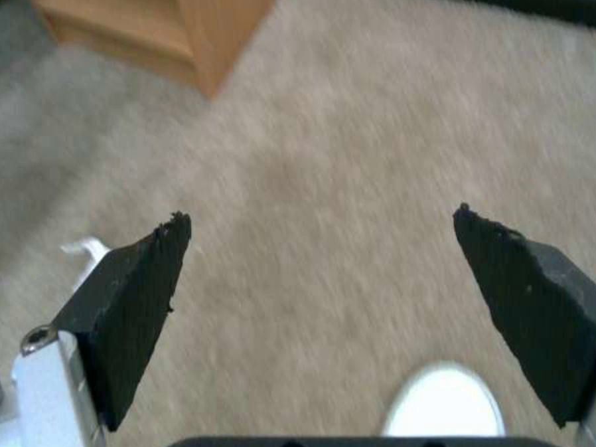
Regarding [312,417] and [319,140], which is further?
[319,140]

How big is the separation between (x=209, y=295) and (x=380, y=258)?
0.22 meters

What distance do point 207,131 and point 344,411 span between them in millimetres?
386

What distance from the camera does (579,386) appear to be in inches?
2.93

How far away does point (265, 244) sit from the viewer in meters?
0.44

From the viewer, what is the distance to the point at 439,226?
17.15 inches

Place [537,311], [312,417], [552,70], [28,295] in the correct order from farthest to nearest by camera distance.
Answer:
[552,70], [28,295], [312,417], [537,311]

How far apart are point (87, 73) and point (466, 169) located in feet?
2.25

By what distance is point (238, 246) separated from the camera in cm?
44.3

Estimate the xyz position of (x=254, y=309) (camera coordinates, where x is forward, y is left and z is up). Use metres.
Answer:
(0.403, 0.053, -0.080)

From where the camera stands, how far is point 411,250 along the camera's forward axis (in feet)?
1.39

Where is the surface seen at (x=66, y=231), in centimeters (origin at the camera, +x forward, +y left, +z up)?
(47.1, 33.8, -0.9)

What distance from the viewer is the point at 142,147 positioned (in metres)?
0.53

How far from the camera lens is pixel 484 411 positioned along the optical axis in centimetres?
33.0

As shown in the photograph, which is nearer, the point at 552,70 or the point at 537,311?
the point at 537,311

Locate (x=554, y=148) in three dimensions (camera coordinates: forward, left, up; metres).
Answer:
(0.480, -0.381, 0.084)

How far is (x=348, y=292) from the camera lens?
403 mm

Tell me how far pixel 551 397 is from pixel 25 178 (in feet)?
2.21

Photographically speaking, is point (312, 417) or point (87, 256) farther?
point (87, 256)

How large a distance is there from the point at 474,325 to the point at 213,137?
1.397 feet

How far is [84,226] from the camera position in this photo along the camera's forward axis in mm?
473

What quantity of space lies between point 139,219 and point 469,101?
0.54 metres

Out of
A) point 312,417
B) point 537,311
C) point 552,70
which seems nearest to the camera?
point 537,311
